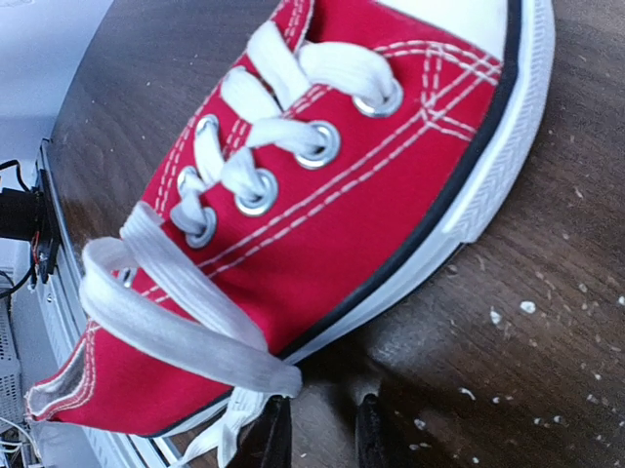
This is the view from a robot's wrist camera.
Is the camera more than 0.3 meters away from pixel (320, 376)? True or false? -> false
